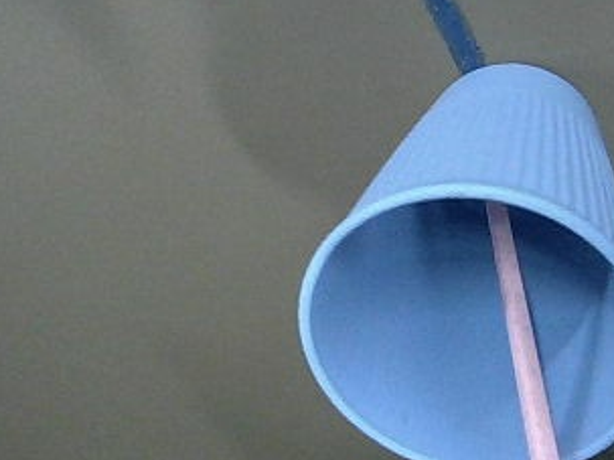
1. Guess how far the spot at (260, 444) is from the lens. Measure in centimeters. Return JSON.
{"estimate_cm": 40.0}
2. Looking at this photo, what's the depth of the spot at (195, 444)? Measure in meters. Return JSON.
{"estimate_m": 0.411}
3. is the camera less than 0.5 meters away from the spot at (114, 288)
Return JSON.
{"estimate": true}
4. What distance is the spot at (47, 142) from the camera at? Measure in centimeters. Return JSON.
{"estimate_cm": 35.4}
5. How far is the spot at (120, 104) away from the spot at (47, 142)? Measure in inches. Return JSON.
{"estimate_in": 1.5}
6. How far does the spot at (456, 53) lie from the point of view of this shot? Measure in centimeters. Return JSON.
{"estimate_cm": 29.1}
